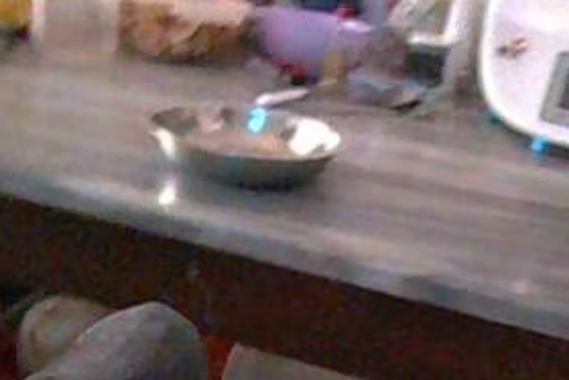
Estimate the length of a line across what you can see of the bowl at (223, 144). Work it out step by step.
Actual size ≈ 11.4 cm
Opposite edges: (158, 140), (336, 152)
Size in pixels = √((336 - 158)² + (152 - 140)²) = 178 px
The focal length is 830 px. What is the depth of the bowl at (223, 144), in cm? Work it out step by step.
Distance from the camera = focal length · actual size / size in pixels = 830 · 11.4 / 178 = 53.2 cm
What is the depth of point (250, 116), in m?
0.607
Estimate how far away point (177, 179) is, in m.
0.526
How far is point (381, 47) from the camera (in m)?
0.946
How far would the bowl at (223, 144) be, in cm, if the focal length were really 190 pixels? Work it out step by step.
Distance from the camera = focal length · actual size / size in pixels = 190 · 11.4 / 178 = 12.2 cm
